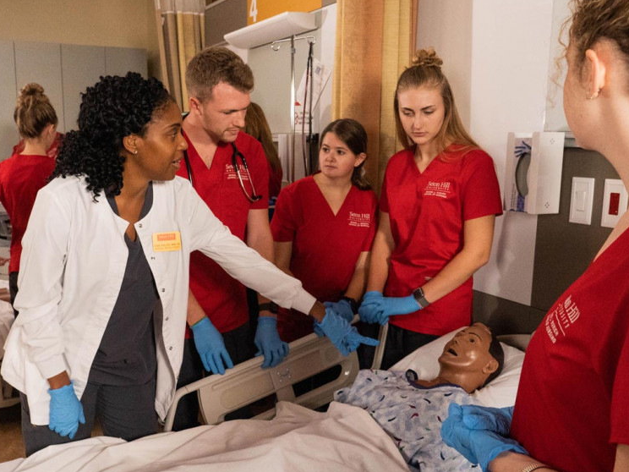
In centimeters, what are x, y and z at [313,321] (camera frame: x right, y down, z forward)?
(-1, 38, 261)

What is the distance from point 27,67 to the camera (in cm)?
609

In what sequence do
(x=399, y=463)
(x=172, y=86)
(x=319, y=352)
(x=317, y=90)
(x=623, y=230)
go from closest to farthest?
1. (x=623, y=230)
2. (x=399, y=463)
3. (x=319, y=352)
4. (x=317, y=90)
5. (x=172, y=86)

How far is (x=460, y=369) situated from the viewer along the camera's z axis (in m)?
2.15

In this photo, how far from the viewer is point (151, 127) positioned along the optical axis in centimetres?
169

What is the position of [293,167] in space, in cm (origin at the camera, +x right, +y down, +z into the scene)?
(-14, -44, 373)

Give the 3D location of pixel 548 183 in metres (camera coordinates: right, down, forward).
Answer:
(0.86, -0.19, 2.26)

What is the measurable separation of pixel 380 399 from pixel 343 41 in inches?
64.0

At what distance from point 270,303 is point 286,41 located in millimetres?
2034

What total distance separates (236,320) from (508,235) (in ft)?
3.86

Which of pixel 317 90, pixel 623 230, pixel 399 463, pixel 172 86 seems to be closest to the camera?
pixel 623 230

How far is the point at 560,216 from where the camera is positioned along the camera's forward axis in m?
2.27

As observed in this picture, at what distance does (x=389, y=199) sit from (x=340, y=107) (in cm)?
64

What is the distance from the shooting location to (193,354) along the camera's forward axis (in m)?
2.16

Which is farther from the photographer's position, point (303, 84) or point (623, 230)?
point (303, 84)

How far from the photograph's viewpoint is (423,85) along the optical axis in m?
2.19

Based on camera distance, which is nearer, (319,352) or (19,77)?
(319,352)

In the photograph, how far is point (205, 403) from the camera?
2014 millimetres

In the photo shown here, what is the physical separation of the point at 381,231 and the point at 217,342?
2.90ft

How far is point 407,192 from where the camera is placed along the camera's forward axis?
234cm

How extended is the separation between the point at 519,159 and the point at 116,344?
167 cm

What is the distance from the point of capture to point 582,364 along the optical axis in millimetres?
767

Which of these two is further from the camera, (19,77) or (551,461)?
(19,77)
